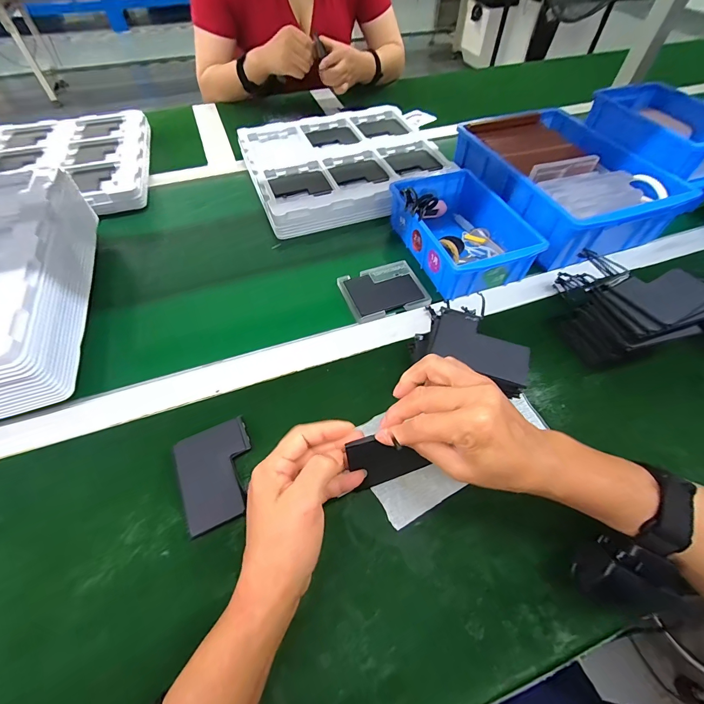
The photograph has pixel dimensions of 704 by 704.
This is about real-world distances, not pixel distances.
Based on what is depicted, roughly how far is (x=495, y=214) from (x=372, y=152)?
0.246 meters

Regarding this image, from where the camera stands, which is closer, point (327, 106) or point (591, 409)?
point (591, 409)

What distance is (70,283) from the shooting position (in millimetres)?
385

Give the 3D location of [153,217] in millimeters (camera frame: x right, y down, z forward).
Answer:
(-310, -211, 541)

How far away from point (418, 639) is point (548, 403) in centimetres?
25.0

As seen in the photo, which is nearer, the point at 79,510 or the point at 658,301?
the point at 79,510

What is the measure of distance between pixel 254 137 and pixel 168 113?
30.0 centimetres

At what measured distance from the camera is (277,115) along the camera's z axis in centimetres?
75.2

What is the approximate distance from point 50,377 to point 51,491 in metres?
0.102

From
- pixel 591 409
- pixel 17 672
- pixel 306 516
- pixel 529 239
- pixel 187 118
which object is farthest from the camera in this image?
pixel 187 118

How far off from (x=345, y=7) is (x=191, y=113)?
41.9 cm

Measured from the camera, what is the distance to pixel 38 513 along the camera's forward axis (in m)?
0.295

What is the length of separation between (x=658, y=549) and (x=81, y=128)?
1002mm

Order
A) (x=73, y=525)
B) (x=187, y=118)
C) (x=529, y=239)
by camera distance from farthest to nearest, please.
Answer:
(x=187, y=118) > (x=529, y=239) > (x=73, y=525)

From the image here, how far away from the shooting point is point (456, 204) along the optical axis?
53.7 cm

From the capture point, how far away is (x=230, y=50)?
768 mm

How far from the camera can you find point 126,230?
1.699 ft

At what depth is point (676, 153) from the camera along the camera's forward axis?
0.472 m

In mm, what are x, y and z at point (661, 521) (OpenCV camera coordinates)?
(211, 116, 237)

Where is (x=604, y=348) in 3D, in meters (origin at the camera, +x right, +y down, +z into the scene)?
(0.276, -0.004, 0.377)

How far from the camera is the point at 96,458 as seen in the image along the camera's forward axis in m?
0.322

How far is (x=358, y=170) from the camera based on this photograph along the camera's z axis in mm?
573

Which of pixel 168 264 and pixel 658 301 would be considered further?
pixel 168 264
